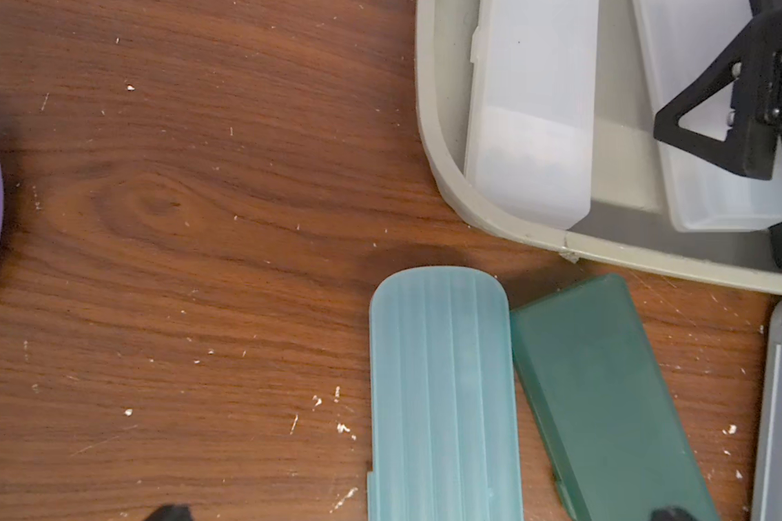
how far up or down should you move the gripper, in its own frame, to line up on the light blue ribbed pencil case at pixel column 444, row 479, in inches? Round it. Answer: down 5 inches
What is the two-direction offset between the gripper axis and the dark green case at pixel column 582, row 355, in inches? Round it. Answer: right 3 inches, down 3 inches
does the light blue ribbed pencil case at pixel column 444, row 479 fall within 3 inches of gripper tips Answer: no
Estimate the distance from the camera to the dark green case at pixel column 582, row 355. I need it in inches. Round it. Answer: 10 inches
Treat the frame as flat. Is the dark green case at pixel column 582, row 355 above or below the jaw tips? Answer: above
